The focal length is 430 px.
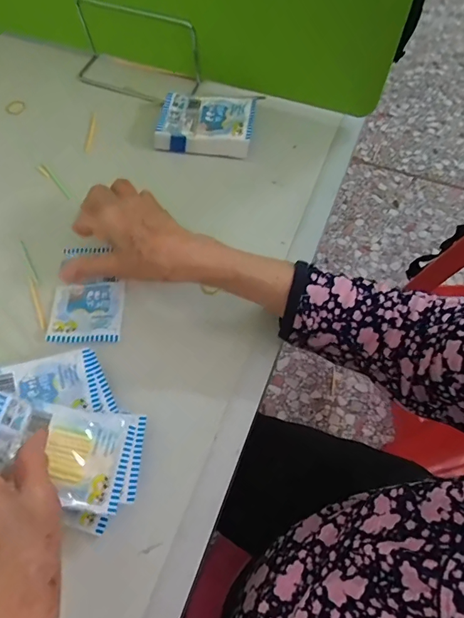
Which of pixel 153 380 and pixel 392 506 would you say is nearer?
pixel 392 506

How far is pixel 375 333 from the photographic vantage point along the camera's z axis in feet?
1.125

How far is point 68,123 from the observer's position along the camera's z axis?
51.4 centimetres

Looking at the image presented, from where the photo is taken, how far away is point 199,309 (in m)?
0.410

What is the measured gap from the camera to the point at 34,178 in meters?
0.484

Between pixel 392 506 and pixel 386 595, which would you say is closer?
pixel 386 595

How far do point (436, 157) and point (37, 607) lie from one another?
4.165 feet

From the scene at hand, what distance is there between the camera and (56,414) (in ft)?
1.087

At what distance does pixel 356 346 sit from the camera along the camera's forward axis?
1.161 feet

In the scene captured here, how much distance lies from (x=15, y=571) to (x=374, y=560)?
22.1cm

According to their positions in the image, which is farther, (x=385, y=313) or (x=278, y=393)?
(x=278, y=393)

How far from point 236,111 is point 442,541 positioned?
0.444 meters

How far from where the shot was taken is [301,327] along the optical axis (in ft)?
1.173

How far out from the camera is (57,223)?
0.459 metres

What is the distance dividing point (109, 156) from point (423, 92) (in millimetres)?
1141

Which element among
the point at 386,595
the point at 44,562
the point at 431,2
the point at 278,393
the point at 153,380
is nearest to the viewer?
the point at 44,562

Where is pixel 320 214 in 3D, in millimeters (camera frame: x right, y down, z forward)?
(95, -102, 467)

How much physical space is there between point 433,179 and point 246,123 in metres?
0.826

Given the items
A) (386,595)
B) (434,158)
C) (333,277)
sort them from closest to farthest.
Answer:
(386,595), (333,277), (434,158)

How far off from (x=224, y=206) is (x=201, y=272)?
0.586 feet

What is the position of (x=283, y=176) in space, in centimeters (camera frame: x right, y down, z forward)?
(5.7, -14.8, 48.4)

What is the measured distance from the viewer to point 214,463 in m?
0.359

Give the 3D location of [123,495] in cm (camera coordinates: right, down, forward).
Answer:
(-8.1, 14.0, 32.7)
